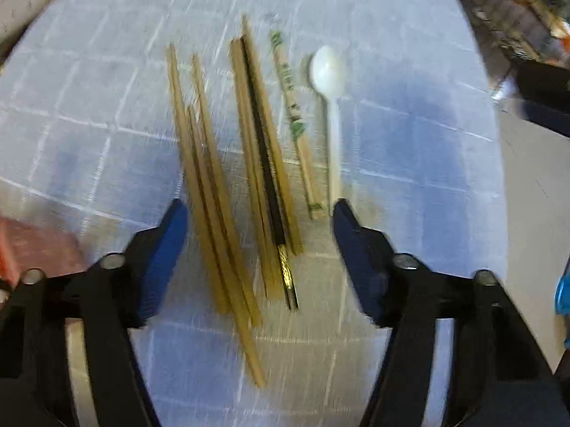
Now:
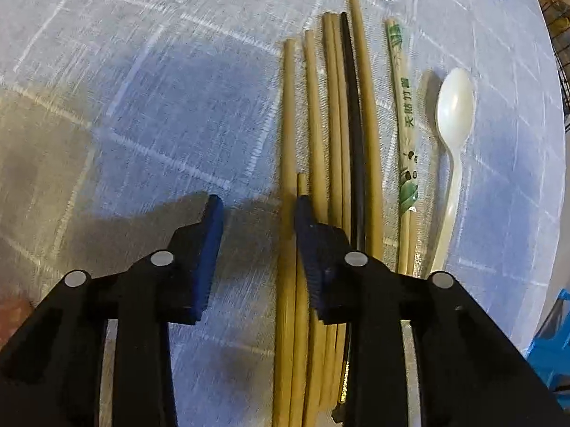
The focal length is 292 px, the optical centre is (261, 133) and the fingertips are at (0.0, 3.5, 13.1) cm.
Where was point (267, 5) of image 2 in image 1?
[193, 44]
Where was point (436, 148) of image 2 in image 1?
[320, 101]
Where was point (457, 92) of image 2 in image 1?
[328, 61]
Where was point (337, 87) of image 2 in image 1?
[240, 80]
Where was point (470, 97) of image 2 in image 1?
[343, 61]
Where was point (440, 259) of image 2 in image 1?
[335, 169]
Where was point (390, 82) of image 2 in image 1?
[275, 69]
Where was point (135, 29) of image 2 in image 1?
[123, 72]
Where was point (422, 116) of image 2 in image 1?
[305, 83]
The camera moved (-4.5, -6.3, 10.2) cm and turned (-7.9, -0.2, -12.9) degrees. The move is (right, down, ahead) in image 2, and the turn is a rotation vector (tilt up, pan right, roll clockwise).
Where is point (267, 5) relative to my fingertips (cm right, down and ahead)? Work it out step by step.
In image 1: (193, 44)
Lens distortion: too large to triangulate
Depth by eye ≈ 15.5 cm
Right of the camera ≈ 0.4 cm
Down from the camera ≈ -7.3 cm
From the fingertips = (right, down, depth) - fingertips = (0.4, -7.3, 15.5) - (0.0, 3.5, 13.1) = (0.4, -10.8, 2.4) cm
Is that point where the fingertips would close? no
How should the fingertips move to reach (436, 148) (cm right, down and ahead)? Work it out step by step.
In image 1: (320, 101)
Lens distortion: too large to triangulate
Depth by eye ≈ 15.8 cm
Right of the camera ≈ 10.9 cm
Down from the camera ≈ 0.9 cm
From the fingertips = (right, down, depth) - fingertips = (10.9, 0.9, 15.8) - (0.0, 3.5, 13.1) = (10.9, -2.6, 2.7) cm
Is that point where the fingertips would close? no
